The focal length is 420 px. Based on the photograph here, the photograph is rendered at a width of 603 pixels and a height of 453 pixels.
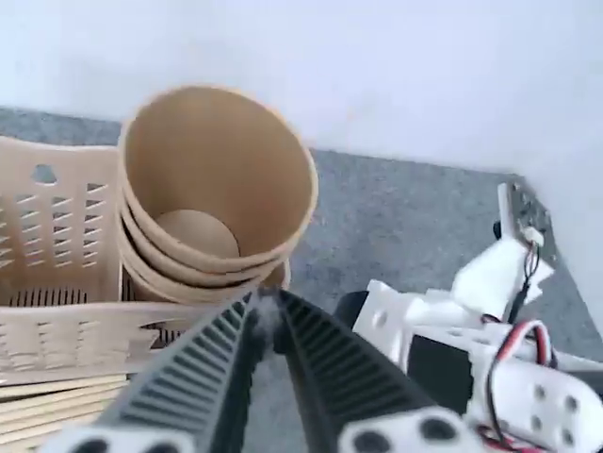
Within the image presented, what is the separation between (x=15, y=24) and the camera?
29.7cm

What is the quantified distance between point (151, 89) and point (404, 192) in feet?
1.02

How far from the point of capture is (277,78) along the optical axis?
1.291 feet

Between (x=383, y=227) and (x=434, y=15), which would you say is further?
(x=383, y=227)

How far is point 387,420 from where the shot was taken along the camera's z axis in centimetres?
7.5

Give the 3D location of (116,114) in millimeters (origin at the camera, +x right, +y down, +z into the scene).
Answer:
(-166, -102, 387)

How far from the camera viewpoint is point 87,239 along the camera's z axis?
25.4 cm

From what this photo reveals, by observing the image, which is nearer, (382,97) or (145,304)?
(145,304)

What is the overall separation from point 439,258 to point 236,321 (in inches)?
16.57

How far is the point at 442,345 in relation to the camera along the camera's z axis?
0.17m

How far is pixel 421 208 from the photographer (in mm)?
524

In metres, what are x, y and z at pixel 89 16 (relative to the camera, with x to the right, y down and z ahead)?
(-0.151, -0.151, 0.306)

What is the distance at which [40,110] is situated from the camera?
36.3 cm

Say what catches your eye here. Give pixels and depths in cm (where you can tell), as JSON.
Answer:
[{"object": "basket", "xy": [47, 245], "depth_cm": 25.3}, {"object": "plain pale wall", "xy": [377, 75], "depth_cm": 41.8}, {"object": "paper cups", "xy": [212, 189]}]

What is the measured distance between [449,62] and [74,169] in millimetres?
367

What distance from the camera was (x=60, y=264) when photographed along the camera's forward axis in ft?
0.91

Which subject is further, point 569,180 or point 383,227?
point 569,180

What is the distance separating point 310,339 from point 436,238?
432 mm
